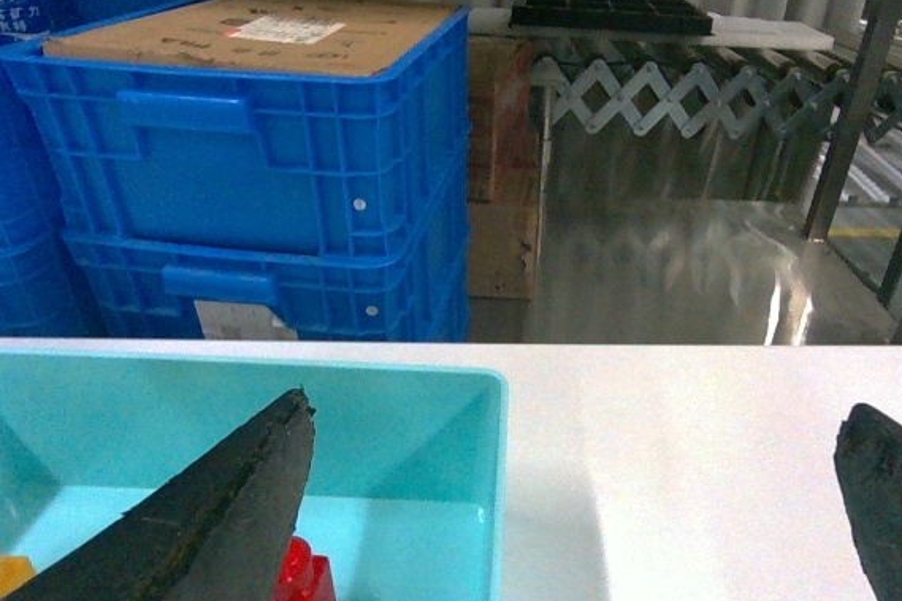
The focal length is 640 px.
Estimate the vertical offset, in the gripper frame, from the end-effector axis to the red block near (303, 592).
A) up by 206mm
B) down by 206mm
B

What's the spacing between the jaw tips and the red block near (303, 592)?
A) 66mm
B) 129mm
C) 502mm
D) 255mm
D

